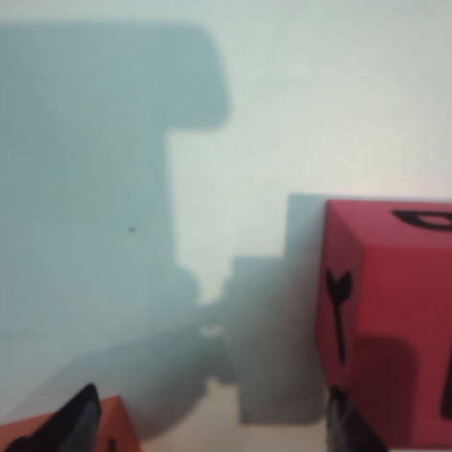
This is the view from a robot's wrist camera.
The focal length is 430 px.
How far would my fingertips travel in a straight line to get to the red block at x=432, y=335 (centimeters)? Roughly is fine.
Close to 5 centimeters.
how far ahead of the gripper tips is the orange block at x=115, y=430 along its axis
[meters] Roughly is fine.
About 0.03 meters.
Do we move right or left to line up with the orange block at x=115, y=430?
Left, that's it.
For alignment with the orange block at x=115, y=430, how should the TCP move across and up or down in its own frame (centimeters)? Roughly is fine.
Move the gripper 4 centimeters to the left and 5 centimeters down.
